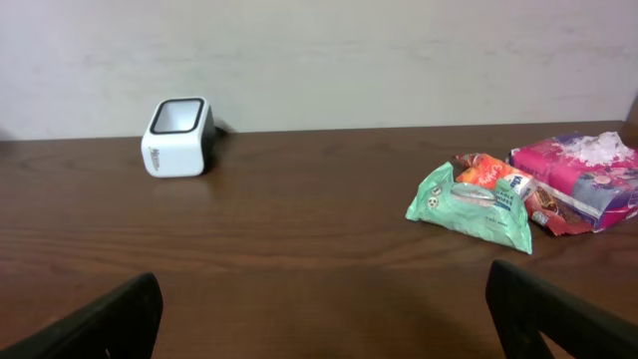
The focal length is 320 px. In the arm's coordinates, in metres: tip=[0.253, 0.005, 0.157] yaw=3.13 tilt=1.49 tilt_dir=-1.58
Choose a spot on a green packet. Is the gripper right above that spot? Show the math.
Green packet: pixel (481, 212)
Spot straight below the gripper: below the image
Error right in the image ≈ 0.163 m
Error up in the image ≈ 0.208 m
Image right, in the arm's axes = (cos(yaw), sin(yaw)) = (cos(3.13), sin(3.13)) = (-1.000, 0.012)
Image up, in the arm's axes = (-sin(yaw), cos(yaw)) = (-0.012, -1.000)
Move = error right × image right + error up × image up = 0.163 × (-1.000, 0.012) + 0.208 × (-0.012, -1.000) = (-0.165, -0.206) m
New position = tip + move = (0.253, 0.005) + (-0.165, -0.206) = (0.088, -0.201) m
Length of the move = √((-0.165)² + (-0.206)²) = 0.264 m
Lined up (within 0.02 m)? 0.264 ≥ 0.02, so no
